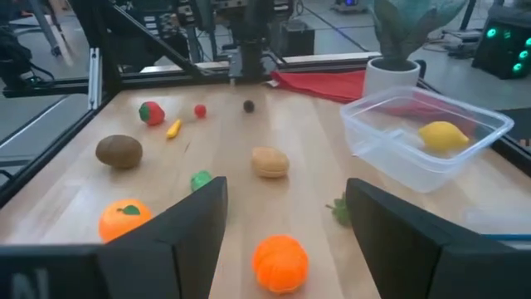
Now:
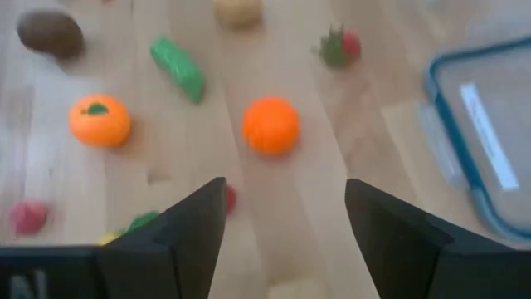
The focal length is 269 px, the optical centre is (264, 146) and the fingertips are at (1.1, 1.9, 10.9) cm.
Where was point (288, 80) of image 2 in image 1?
[302, 227]
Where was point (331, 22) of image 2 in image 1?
[344, 190]
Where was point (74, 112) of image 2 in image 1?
[110, 208]
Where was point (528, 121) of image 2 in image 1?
out of view
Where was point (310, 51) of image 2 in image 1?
[325, 206]
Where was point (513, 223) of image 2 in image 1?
out of view
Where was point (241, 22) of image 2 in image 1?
[270, 174]
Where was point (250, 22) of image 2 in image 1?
[278, 176]
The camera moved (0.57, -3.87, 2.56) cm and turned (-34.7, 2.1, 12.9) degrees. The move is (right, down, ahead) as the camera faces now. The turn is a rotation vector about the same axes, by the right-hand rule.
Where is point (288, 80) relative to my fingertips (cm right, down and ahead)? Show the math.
In image 1: (302, 227)
Lens distortion: small
Corrected for the turn = (302, 227) rotated by (34.7, -2.1, -12.9) degrees = (291, 51)
Shift in y = 51 - 80 = -29 px
Pixels from centre = 51 - 146 = -95 px
Depth = (focal length * move down - pixels from centre * move ahead) / shift = (269 * (-3.87) - (-95) * 2.56) / (-29) = (-1041.03 - (-243.2)) / (-29) = -797.83 / (-29) = 27.5 cm
Right of the camera = (x - centre x) * depth / focal length = (288 - 264) * 27.5 / 269 = 2.5 cm
Down from the camera = (y - centre y) * depth / focal length = (80 - 146) * 27.5 / 269 = -6.7 cm
From the fingertips = (right, down, depth) - fingertips = (2.5, -6.7, 27.5) - (1.1, 1.9, 10.9) = (1.4, -8.6, 16.6) cm
Between the fingers? no
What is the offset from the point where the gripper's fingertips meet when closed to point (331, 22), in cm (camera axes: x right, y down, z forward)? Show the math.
In image 1: (344, 190)
Lens distortion: small
Corrected for the turn = (344, 190) rotated by (34.7, -2.1, -12.9) degrees = (330, -1)
Shift in y = -1 - 22 = -23 px
Pixels from centre = -1 - 146 = -147 px
Depth = (focal length * move down - pixels from centre * move ahead) / shift = (269 * (-3.87) - (-147) * 2.56) / (-23) = (-1041.03 - (-376.32)) / (-23) = -664.71 / (-23) = 28.9 cm
Right of the camera: about 7.2 cm
Down from the camera: about -13.5 cm
From the fingertips = (right, down, depth) - fingertips = (7.2, -13.5, 28.9) - (1.1, 1.9, 10.9) = (6.1, -15.4, 18.0) cm
Between the fingers? no
